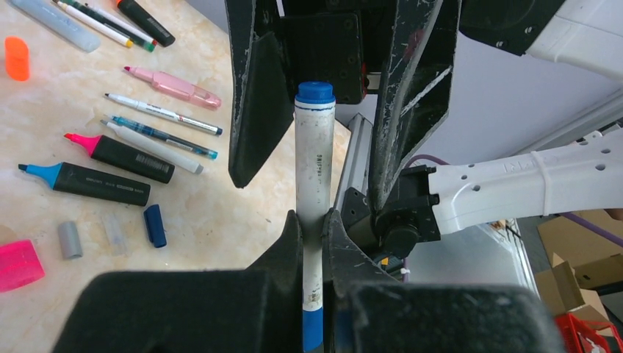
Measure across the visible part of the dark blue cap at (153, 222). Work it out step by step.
Physical size ≈ 4.1 cm
Edge pixels: (150, 206), (158, 247)
Size in the image = √((158 - 150)² + (247 - 206)²) = 42 px
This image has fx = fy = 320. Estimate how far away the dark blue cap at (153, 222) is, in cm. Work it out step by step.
Depth = focal length × physical size / size in the image = 320 × 4.1 / 42 = 31.2 cm
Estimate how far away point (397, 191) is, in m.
0.363
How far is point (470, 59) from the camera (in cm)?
55.2
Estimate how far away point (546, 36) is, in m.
0.204
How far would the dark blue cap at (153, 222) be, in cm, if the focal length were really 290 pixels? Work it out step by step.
Depth = focal length × physical size / size in the image = 290 × 4.1 / 42 = 28.3 cm
